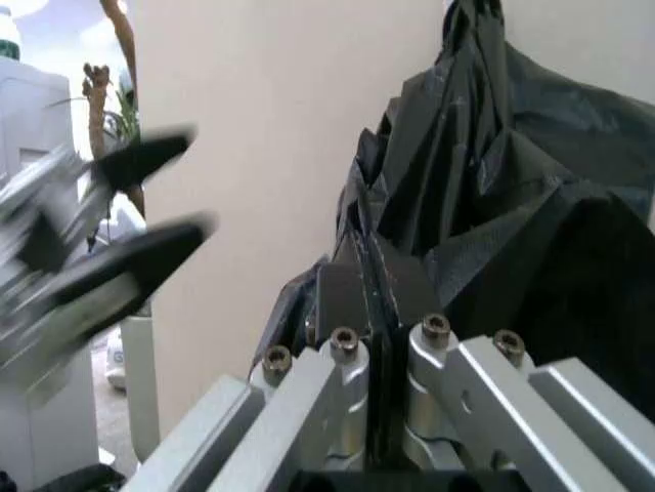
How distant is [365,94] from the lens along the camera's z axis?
372mm

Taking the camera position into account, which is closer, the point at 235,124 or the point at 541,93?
the point at 541,93

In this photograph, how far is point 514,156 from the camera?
0.206 m

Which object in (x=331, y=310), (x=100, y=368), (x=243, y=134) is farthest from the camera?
(x=100, y=368)

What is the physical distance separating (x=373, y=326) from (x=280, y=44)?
15.83 inches

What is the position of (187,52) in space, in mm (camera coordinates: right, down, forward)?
(-214, -231, 521)

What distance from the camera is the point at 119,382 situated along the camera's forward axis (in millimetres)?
1904

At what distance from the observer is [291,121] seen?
0.428 m

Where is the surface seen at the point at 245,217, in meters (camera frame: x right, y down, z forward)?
(-0.113, -0.033, 0.479)

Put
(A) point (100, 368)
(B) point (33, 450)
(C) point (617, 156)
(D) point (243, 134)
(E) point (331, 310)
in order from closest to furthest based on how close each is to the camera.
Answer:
(E) point (331, 310), (C) point (617, 156), (D) point (243, 134), (B) point (33, 450), (A) point (100, 368)

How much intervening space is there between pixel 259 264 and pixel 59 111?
94.4cm

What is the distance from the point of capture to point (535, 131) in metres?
0.244

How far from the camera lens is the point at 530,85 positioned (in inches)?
10.02

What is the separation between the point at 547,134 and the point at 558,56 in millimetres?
81

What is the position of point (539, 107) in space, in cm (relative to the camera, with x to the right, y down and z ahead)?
(16.4, -8.0, 24.8)

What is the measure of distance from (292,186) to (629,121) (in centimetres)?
32.7

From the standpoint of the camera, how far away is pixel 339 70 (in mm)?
387

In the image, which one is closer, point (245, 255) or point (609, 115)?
point (609, 115)

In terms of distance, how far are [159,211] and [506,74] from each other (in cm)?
54.8

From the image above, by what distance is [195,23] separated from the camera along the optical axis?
508 mm

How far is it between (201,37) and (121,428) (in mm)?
1528

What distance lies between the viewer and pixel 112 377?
193.0 cm

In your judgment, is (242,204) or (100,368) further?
(100,368)
